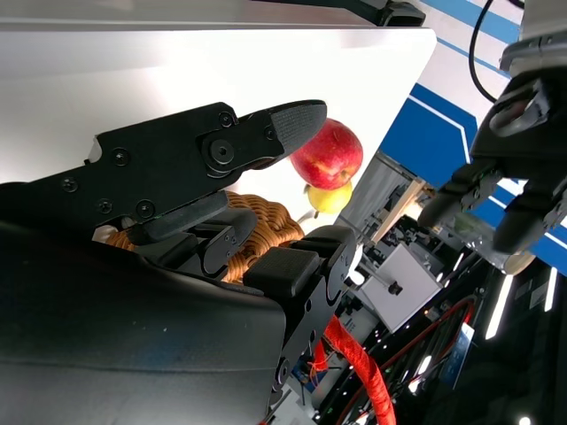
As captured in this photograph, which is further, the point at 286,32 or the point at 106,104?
the point at 286,32

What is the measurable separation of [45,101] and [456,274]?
6.09 metres

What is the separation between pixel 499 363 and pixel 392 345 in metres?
1.81

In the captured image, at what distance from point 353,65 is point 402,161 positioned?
946mm

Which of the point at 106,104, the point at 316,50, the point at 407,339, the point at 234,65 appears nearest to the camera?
the point at 106,104

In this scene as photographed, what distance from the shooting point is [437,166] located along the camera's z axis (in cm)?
119.6

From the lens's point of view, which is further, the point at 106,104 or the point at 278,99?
the point at 278,99

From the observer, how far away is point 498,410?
351.2cm

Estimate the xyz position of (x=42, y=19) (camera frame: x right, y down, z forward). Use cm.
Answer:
(-10.1, -8.1, 14.3)

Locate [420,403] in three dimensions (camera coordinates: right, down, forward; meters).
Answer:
(1.772, 2.486, 4.564)

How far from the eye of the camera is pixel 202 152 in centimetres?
8.1

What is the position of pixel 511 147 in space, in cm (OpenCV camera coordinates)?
(19.1, -5.7, 29.2)

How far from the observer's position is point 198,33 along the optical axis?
198 mm

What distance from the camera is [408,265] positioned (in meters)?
1.64

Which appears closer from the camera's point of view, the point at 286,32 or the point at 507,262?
the point at 286,32

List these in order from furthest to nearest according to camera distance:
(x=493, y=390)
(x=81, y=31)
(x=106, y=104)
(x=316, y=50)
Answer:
1. (x=493, y=390)
2. (x=316, y=50)
3. (x=106, y=104)
4. (x=81, y=31)

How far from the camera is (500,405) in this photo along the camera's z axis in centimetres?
353.9

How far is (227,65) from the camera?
233 millimetres

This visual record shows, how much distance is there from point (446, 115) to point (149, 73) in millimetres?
1114

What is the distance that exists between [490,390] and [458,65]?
403.3cm

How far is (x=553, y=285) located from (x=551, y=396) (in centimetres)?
142.9

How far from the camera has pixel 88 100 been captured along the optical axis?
0.17 metres

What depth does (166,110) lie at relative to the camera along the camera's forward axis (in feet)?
0.70
